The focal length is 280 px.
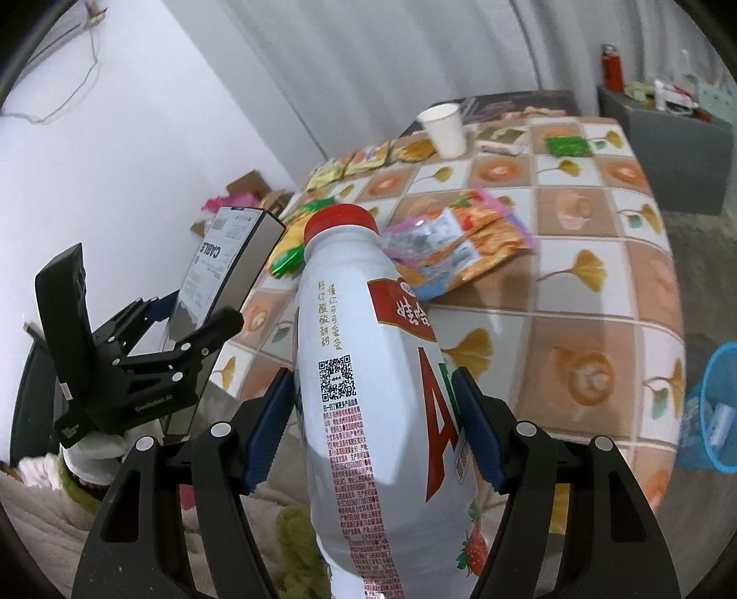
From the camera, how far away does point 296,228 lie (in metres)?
0.397

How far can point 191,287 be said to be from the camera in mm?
199

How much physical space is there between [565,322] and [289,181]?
4.259 feet

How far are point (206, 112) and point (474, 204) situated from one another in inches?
51.76

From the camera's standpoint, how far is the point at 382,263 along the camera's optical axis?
12.3 cm

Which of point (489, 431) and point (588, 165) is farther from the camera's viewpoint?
point (588, 165)

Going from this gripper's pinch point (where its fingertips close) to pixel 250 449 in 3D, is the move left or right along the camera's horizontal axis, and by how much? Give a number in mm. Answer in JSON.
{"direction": "left", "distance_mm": 38}

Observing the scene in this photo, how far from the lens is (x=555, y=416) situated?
167 mm

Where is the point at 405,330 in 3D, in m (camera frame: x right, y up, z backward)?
(0.011, -0.010, -0.103)

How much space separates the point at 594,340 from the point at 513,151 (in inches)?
12.02

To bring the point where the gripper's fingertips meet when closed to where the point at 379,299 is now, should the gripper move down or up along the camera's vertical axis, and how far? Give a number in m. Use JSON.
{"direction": "up", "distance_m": 0.038}

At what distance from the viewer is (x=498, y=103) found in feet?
2.035

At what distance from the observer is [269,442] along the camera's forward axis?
0.081m

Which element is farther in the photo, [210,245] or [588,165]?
[588,165]

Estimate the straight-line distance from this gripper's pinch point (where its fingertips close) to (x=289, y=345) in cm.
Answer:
24.1

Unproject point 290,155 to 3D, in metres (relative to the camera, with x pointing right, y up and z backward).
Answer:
(-0.408, 0.703, -1.166)

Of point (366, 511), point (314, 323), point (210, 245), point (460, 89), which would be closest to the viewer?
point (366, 511)

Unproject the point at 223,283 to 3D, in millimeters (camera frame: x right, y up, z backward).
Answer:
(-105, 14, -173)

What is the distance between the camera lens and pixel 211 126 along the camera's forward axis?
0.969 m

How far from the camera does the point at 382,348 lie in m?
0.095

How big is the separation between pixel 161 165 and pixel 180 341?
1576 millimetres

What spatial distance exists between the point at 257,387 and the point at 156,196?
1434 millimetres

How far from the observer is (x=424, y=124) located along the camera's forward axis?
380 mm

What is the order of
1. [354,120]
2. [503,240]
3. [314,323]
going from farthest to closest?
[354,120], [503,240], [314,323]

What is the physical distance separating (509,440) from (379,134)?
1.360 metres

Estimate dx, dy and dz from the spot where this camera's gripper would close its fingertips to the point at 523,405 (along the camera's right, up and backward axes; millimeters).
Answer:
(111, -41, -56)

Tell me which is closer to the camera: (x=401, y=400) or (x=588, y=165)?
(x=401, y=400)
